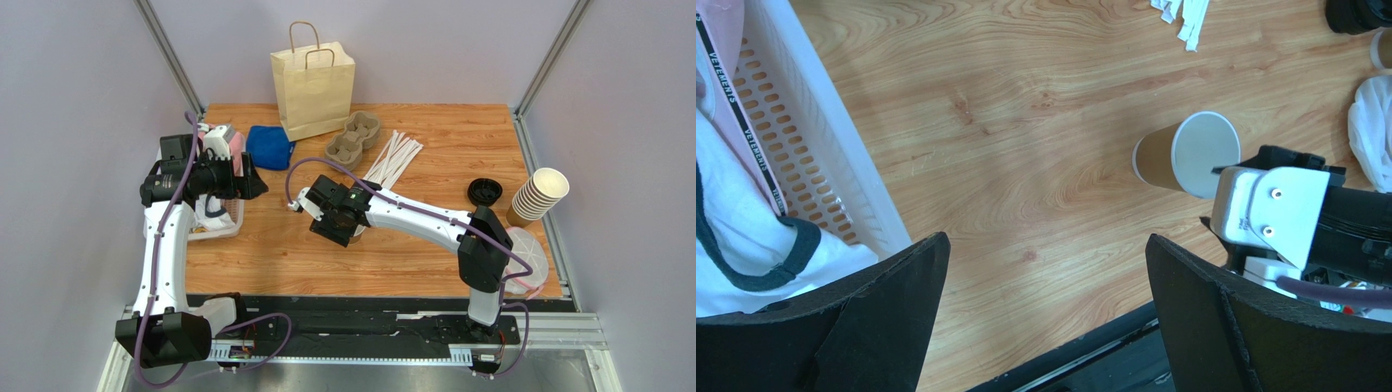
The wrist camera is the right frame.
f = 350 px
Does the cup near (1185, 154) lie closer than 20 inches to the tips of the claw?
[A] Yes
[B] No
[A] Yes
